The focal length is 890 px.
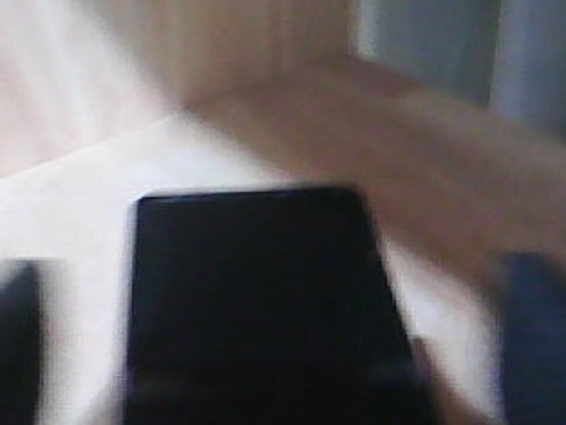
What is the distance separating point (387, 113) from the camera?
360 millimetres

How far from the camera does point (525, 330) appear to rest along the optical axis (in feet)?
0.32

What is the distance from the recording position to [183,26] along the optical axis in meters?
0.34

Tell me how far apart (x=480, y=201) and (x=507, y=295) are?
0.21 meters

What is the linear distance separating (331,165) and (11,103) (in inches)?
4.54

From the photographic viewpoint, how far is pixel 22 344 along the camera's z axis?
0.297 feet

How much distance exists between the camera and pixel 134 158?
0.33m

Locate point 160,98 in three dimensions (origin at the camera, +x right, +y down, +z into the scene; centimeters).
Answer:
(-4.8, -4.4, 34.5)

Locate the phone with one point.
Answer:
(266,360)

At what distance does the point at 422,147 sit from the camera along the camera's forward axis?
1.108 ft

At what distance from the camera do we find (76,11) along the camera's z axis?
0.993ft

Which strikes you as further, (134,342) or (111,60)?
(111,60)

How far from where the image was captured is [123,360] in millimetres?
184

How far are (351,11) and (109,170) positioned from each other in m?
0.14

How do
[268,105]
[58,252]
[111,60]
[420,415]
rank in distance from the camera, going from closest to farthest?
[420,415]
[58,252]
[111,60]
[268,105]

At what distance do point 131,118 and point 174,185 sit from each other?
0.04 m

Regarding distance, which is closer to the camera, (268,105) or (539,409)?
(539,409)

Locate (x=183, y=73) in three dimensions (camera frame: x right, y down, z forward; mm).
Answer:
(-39, -55, 348)
